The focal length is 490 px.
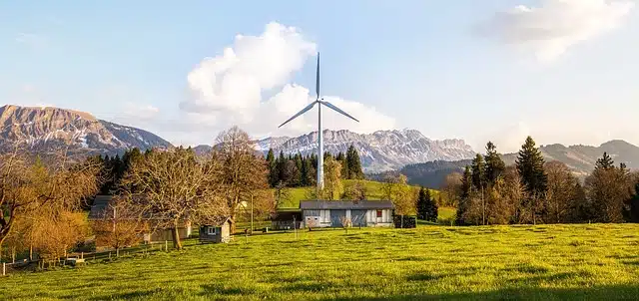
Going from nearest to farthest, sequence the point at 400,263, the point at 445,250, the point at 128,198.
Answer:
the point at 400,263
the point at 445,250
the point at 128,198

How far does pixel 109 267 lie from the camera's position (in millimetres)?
36500

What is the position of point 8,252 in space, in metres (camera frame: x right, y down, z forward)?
(-44.02, 14.48, 69.69)

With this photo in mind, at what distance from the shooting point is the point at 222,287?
18.8 metres

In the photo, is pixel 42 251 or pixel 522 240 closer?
pixel 522 240

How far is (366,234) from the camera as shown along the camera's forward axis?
52.8 meters

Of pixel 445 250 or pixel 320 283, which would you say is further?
pixel 445 250

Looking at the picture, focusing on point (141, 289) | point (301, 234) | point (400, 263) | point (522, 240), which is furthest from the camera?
point (301, 234)

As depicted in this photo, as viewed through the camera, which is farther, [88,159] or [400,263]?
[88,159]

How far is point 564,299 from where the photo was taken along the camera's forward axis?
45.1 ft

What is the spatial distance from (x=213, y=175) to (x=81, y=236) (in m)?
21.1

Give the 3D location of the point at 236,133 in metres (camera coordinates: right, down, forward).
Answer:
(-12.01, -2.52, 70.94)

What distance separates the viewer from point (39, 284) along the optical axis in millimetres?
27844

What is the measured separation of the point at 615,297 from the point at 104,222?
211 feet

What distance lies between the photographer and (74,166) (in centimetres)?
3325

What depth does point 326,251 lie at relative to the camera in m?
35.3

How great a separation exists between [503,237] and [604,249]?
1442cm

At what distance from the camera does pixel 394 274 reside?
65.4 ft

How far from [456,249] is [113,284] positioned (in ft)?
67.8

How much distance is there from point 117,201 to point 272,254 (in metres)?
35.9

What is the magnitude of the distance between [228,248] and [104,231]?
2853 centimetres

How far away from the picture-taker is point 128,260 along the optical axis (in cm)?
4200

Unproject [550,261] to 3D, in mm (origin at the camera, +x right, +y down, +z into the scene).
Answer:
(10679, 5144, 22750)
